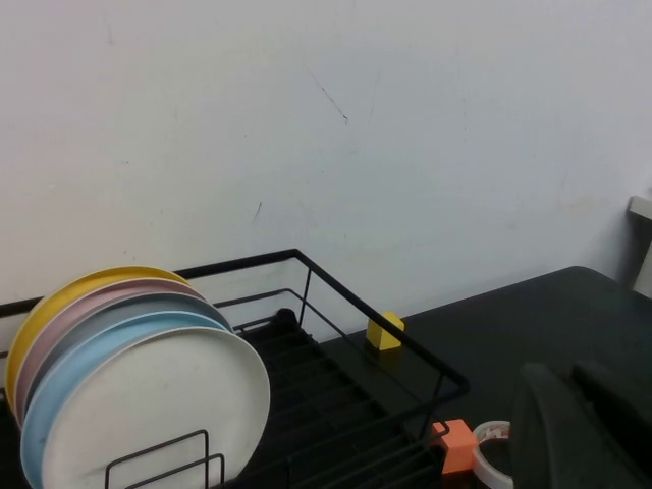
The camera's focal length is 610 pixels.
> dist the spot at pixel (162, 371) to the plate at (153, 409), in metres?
About 0.036 m.
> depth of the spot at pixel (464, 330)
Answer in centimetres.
About 90.4 cm.
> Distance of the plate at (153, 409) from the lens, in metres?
About 0.519 m.
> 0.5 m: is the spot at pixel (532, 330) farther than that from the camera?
Yes.
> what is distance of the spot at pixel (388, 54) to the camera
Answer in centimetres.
About 69.6 cm.
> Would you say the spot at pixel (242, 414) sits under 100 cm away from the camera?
Yes.
